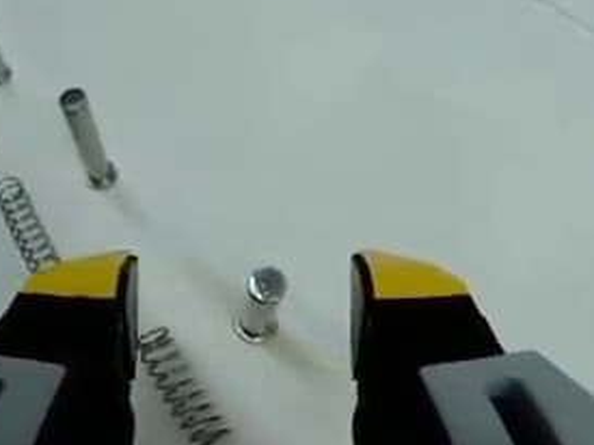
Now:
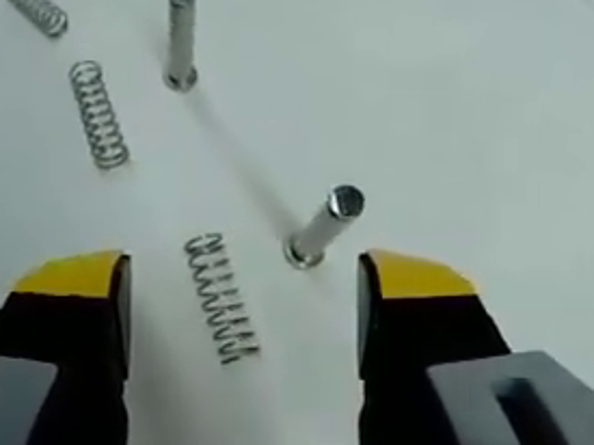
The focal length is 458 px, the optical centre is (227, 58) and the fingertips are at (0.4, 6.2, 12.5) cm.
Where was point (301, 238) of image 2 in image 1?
[246, 317]
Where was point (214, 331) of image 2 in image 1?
[180, 421]
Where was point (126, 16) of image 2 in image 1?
[40, 122]
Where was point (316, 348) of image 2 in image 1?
[285, 415]
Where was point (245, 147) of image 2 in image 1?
[174, 235]
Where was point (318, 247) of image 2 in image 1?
[266, 320]
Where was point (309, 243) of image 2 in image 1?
[255, 320]
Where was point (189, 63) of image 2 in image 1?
[104, 160]
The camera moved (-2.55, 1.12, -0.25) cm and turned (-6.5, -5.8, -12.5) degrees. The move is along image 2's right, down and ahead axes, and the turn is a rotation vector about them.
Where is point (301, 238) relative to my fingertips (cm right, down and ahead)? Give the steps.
Match in image 1: (246, 317)
Lens distortion: too large to triangulate
Estimated depth ≈ 16.2 cm
Right of the camera ≈ 2.8 cm
Down from the camera ≈ 6.8 cm
From the fingertips = (right, down, depth) − fingertips = (2.8, 6.8, 16.2) − (0.4, 6.2, 12.5) = (2.4, 0.6, 3.7) cm
Would the fingertips close on that exact spot? no
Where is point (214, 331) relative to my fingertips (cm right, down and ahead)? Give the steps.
Match in image 1: (180, 421)
Lens distortion: too large to triangulate
Estimated depth ≈ 14.9 cm
Right of the camera ≈ -0.5 cm
Down from the camera ≈ 10.2 cm
From the fingertips = (right, down, depth) − fingertips = (-0.5, 10.2, 14.9) − (0.4, 6.2, 12.5) = (-0.9, 4.0, 2.4) cm
Would the fingertips close on that exact spot? no
